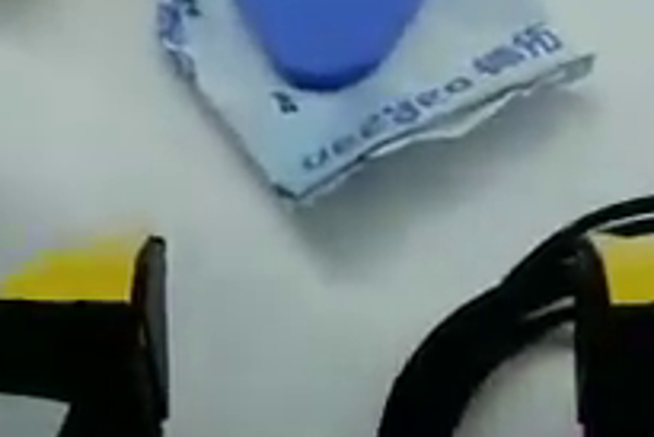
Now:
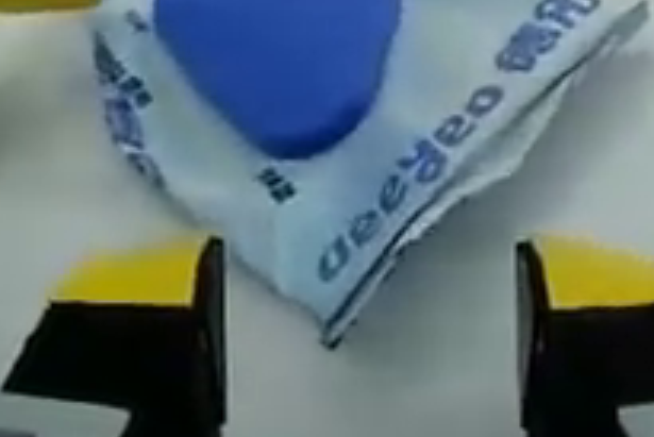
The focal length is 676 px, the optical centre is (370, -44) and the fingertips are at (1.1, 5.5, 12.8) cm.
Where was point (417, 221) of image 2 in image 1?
[383, 146]
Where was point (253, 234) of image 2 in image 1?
[257, 133]
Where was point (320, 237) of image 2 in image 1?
[308, 144]
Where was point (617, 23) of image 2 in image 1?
[567, 64]
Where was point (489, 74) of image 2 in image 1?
[466, 70]
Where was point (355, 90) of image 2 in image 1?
[365, 56]
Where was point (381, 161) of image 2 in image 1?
[369, 106]
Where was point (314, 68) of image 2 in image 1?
[338, 31]
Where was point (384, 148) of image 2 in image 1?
[374, 99]
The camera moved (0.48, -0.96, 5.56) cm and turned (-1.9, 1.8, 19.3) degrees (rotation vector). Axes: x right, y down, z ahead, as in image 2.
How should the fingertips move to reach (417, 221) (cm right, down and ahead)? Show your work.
Same point in image 1: (383, 146)
Lens distortion: too large to triangulate
Depth by eye ≈ 13.0 cm
Right of the camera ≈ 1.0 cm
Down from the camera ≈ 5.4 cm
Offset = (right, down, depth) − fingertips = (1.0, 5.4, 13.0) − (1.1, 5.5, 12.8) = (-0.1, -0.1, 0.2) cm
Between the fingers? yes
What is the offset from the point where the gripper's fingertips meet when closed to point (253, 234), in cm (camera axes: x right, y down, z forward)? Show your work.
Same point in image 1: (257, 133)
Lens distortion: too large to triangulate
Depth by eye ≈ 15.8 cm
Right of the camera ≈ -2.9 cm
Down from the camera ≈ 7.0 cm
Offset = (right, down, depth) − fingertips = (-2.9, 7.0, 15.8) − (1.1, 5.5, 12.8) = (-4.0, 1.5, 3.0) cm
Between the fingers? no
